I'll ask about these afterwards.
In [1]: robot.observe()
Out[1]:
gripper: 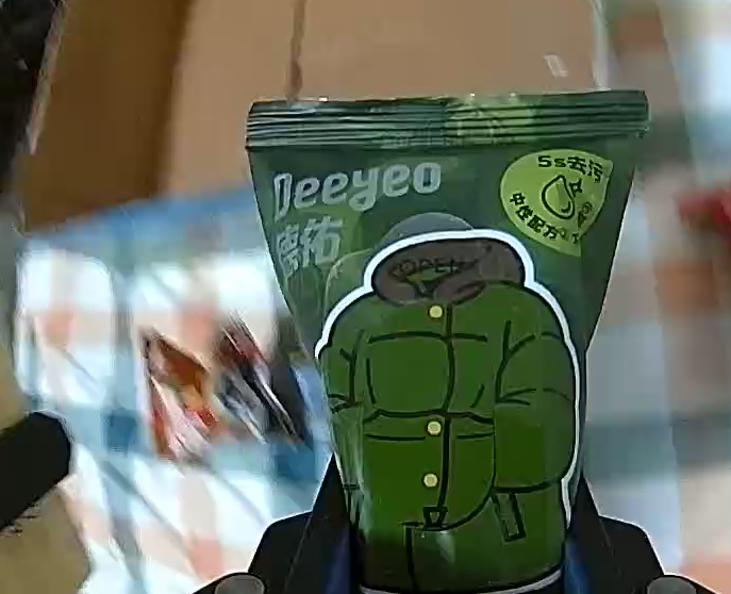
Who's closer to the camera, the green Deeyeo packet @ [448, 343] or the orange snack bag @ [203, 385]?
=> The green Deeyeo packet
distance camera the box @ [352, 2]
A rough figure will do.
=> 0.38 m
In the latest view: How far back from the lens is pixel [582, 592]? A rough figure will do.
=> 0.08 m
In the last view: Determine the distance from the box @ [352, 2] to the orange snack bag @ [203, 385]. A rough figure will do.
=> 0.25 m
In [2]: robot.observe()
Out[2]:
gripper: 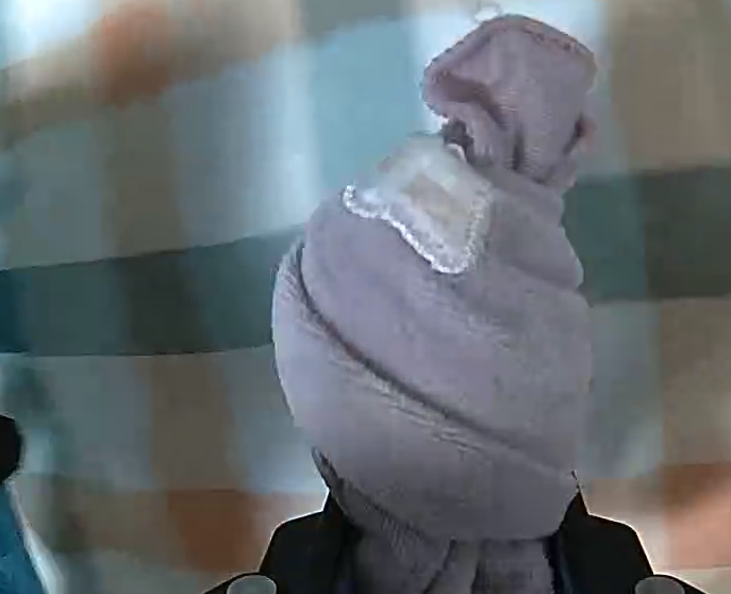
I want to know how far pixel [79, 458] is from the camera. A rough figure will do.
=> 0.19 m
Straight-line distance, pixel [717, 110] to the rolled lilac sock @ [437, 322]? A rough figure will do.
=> 0.08 m
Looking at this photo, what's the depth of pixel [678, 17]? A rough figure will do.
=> 0.12 m
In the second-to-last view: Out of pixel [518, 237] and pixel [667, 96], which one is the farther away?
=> Pixel [667, 96]
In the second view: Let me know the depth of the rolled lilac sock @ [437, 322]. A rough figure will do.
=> 0.09 m
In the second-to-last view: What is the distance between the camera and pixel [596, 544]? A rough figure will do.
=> 0.09 m
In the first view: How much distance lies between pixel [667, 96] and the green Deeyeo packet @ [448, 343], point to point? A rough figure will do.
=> 0.25 m
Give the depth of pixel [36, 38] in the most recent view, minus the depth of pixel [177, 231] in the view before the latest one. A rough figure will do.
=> -0.22 m
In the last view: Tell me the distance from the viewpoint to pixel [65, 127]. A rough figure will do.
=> 0.18 m
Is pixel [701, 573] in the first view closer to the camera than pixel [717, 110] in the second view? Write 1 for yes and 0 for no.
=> 0
